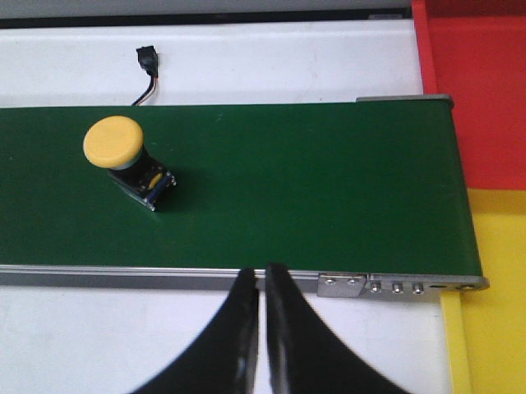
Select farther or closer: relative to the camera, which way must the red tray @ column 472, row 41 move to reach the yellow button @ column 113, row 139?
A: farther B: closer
B
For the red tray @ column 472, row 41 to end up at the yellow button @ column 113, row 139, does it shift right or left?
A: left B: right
A
